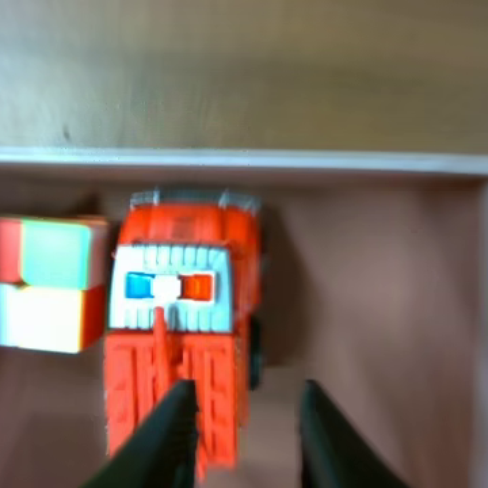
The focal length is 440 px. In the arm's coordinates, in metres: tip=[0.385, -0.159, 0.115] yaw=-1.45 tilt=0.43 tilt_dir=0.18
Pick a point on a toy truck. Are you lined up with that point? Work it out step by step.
Toy truck: at (183, 334)
Where the gripper would land: (256, 306)
Error right in the picture ≈ -0.023 m
Error up in the picture ≈ 0.003 m
Picture right, in the arm's axes = (cos(yaw), sin(yaw)) = (cos(-1.45), sin(-1.45)) = (0.121, -0.993)
Picture up, in the arm's axes = (-sin(yaw), cos(yaw)) = (0.993, 0.121)
Move = error right * picture right + error up * picture up = -0.023 * (0.121, -0.993) + 0.003 * (0.993, 0.121) = (0.000, 0.023) m
Goal = tip + move = (0.385, -0.159) + (0.000, 0.023) = (0.385, -0.136) m
Distance to move = sqrt(0.000^2 + 0.023^2) = 0.023 m
Lined up (within 0.02 m)? 0.023 >= 0.02, so no
